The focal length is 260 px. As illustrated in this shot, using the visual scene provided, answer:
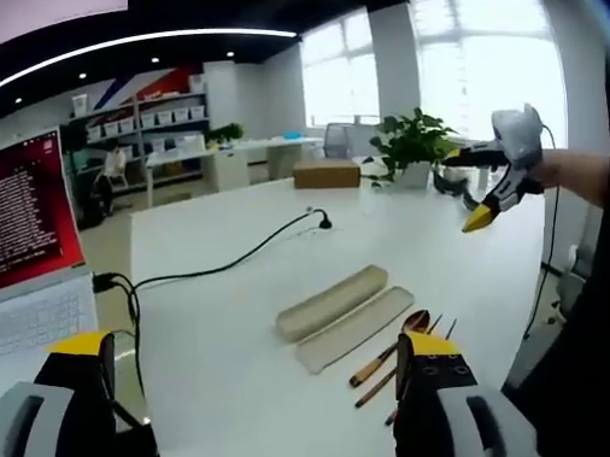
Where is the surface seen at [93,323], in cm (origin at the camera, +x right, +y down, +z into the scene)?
(-24.9, 12.0, 21.5)

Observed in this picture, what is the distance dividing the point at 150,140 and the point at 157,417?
4795mm

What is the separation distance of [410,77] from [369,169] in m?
1.876

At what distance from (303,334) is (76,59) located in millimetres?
5219

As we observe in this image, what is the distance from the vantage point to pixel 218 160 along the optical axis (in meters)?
3.022

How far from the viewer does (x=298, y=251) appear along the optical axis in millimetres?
597

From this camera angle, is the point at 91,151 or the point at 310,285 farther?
the point at 91,151

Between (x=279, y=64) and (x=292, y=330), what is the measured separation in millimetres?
5036

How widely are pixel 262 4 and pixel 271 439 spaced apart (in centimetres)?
423.0

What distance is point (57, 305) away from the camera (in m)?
0.216

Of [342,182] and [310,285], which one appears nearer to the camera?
[310,285]

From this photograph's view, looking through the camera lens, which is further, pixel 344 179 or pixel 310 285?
pixel 344 179

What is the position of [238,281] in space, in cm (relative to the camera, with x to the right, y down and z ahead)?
(-13.2, 10.7, 49.5)

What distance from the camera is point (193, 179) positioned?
13.438ft

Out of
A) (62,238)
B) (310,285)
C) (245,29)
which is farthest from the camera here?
(245,29)

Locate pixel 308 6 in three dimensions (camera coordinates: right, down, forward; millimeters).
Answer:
(192, -3271, 2764)

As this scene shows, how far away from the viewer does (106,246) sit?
2188 millimetres

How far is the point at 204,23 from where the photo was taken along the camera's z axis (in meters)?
2.847

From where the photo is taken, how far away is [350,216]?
765mm

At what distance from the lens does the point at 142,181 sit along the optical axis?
152.07 inches

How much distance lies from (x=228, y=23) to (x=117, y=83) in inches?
91.30

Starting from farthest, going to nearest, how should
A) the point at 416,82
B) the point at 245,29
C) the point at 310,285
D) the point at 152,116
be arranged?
the point at 152,116 > the point at 245,29 > the point at 416,82 > the point at 310,285

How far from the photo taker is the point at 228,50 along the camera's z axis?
3.943m
